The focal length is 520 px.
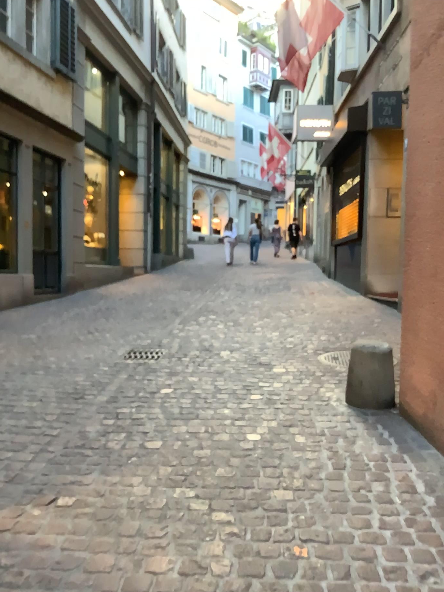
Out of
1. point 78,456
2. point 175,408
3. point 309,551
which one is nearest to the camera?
point 309,551

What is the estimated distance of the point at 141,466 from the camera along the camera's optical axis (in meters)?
2.65

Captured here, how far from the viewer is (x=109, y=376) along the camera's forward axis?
13.7 feet

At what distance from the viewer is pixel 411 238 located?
308cm

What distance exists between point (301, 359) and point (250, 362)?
1.58 feet

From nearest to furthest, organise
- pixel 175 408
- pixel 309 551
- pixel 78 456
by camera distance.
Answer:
pixel 309 551 < pixel 78 456 < pixel 175 408

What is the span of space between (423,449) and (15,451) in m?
2.19

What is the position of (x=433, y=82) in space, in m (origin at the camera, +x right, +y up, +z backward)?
(1.18, 1.19, -2.91)

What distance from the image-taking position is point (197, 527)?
2.11 metres

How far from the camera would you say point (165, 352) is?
4970mm

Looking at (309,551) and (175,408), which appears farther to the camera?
(175,408)

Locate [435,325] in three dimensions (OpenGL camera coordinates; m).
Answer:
(1.19, -0.17, -2.90)

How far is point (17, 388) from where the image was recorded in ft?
12.5

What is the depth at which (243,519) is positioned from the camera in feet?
7.09

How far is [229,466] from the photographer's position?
8.65ft

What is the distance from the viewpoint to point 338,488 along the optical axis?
2417 mm

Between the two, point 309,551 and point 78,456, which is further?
point 78,456

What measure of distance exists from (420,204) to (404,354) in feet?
2.98

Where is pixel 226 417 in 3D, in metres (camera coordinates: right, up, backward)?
(0.03, -0.77, -3.30)

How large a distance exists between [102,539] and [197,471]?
65 centimetres

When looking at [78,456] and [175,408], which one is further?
[175,408]

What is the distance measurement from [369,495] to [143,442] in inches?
49.5

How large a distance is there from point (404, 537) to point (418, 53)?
2618mm
